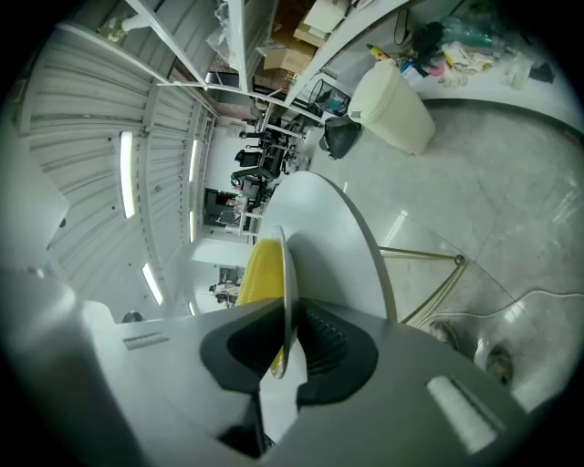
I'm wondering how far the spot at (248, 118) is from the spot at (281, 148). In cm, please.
Somewhere around 255.6 centimetres.
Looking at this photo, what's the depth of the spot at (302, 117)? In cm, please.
Its depth is about 225.2 centimetres.
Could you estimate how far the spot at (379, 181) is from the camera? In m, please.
The spot at (379, 181) sits about 0.734 metres away.
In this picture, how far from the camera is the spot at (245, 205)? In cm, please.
The depth is 293.5 centimetres.
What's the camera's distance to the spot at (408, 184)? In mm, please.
Approximately 560 millimetres.
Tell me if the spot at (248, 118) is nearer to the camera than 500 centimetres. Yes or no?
Yes
